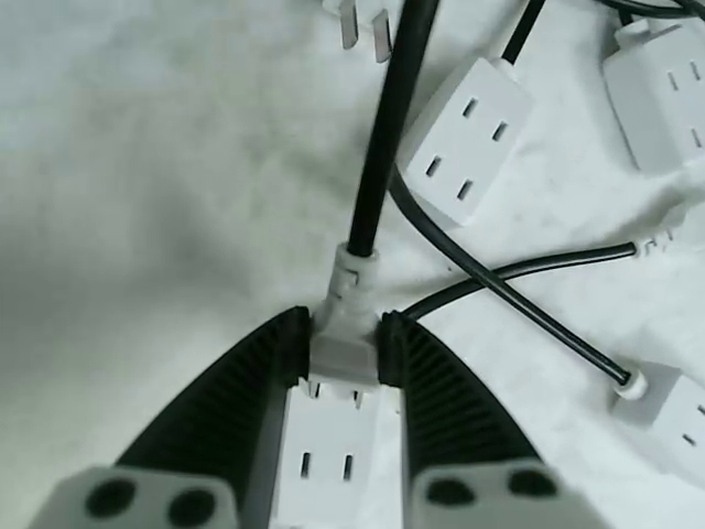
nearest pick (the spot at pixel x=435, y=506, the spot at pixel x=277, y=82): spot at pixel x=435, y=506
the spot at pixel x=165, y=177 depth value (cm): 13.2
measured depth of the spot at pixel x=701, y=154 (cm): 16.3
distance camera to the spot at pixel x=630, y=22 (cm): 16.1
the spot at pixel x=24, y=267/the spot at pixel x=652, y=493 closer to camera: spot at pixel x=24, y=267
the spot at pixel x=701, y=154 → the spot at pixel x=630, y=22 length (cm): 4.9
